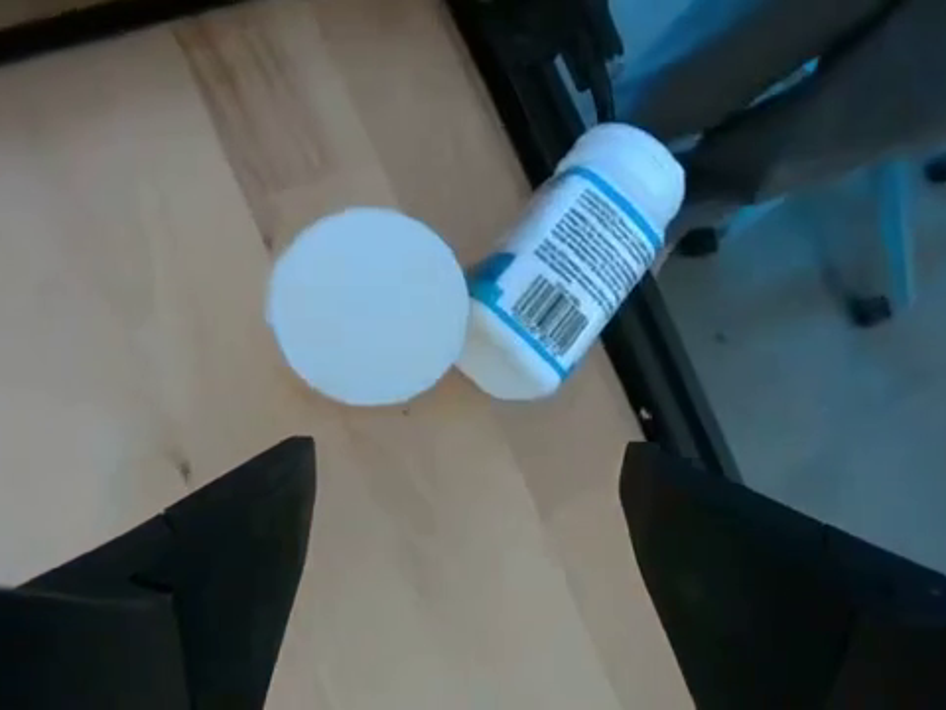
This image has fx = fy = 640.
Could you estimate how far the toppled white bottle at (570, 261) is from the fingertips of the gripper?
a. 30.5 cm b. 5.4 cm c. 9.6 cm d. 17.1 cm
c
